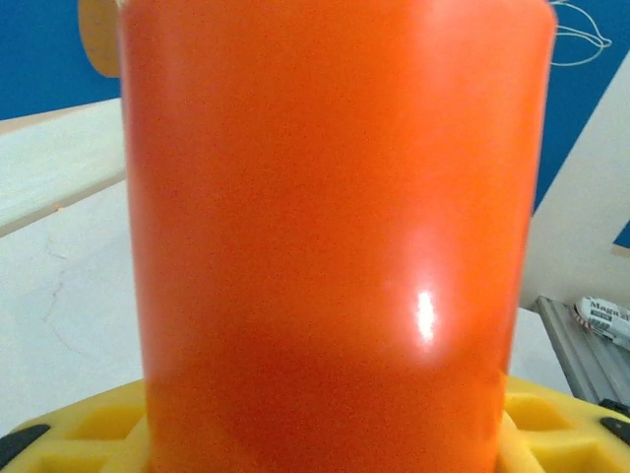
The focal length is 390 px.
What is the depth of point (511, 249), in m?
0.052
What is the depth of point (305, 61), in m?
0.043
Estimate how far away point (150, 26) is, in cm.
4.6
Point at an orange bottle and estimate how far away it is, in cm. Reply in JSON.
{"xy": [333, 153], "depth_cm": 4.5}
